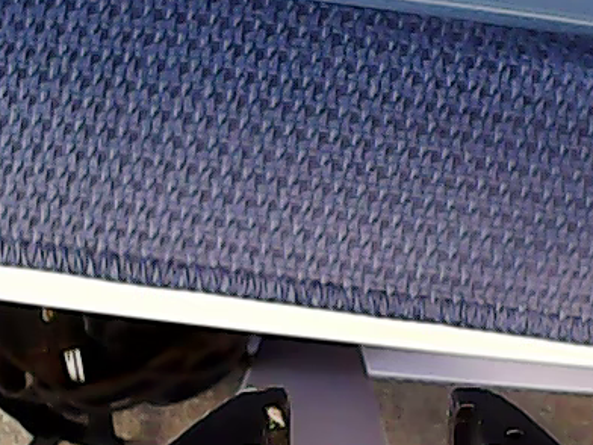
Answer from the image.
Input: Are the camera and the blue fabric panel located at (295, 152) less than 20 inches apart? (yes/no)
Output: Yes
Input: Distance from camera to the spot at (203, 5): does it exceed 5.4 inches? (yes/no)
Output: Yes
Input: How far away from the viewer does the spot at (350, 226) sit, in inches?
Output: In this image, the depth of the spot at (350, 226) is roughly 9.4 inches.
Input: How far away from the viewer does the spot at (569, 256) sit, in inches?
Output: Along the camera's viewing axis, the spot at (569, 256) is 9.4 inches out.
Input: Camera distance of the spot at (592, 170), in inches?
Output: By my estimate, the spot at (592, 170) is 9.2 inches from the camera.
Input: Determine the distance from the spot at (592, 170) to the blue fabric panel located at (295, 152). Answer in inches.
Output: The spot at (592, 170) and the blue fabric panel located at (295, 152) sit about 2.8 inches from each other.
